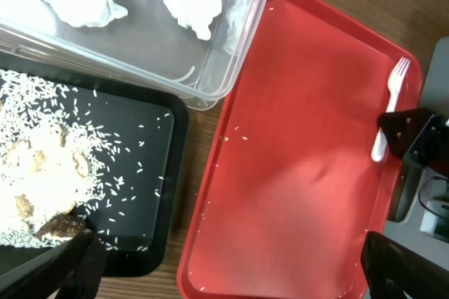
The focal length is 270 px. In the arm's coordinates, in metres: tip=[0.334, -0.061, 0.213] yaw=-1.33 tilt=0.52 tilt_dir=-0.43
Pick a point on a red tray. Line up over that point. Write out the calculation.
Red tray: pixel (296, 192)
Going straight down, the gripper lands at: (166, 169)
Gap right in the picture ~ 0.174 m
Gap up in the picture ~ -0.037 m
Picture right, in the arm's axes = (cos(yaw), sin(yaw)) = (cos(-1.33), sin(-1.33)) = (0.238, -0.971)
Picture up, in the arm's axes = (-sin(yaw), cos(yaw)) = (0.971, 0.238)
Move = gap right * picture right + gap up * picture up = 0.174 * (0.238, -0.971) + (-0.037) * (0.971, 0.238) = (0.005, -0.178) m
Goal = tip + move = (0.334, -0.061) + (0.005, -0.178) = (0.339, -0.239) m
Length of the move = sqrt(0.005**2 + (-0.178)**2) = 0.178 m
Lined up before moving (within 0.02 m)? 0.178 >= 0.02, so no
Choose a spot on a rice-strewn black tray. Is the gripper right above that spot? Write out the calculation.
Rice-strewn black tray: pixel (130, 105)
Going straight down, the gripper lands at: (166, 169)
Gap right in the picture ~ -0.037 m
Gap up in the picture ~ 0.070 m
Picture right, in the arm's axes = (cos(yaw), sin(yaw)) = (cos(-1.33), sin(-1.33)) = (0.238, -0.971)
Picture up, in the arm's axes = (-sin(yaw), cos(yaw)) = (0.971, 0.238)
Move = gap right * picture right + gap up * picture up = -0.037 * (0.238, -0.971) + 0.070 * (0.971, 0.238) = (0.059, 0.053) m
Goal = tip + move = (0.334, -0.061) + (0.059, 0.053) = (0.393, -0.008) m
Length of the move = sqrt(0.059**2 + 0.053**2) = 0.079 m
Lined up (within 0.02 m)? 0.079 >= 0.02, so no
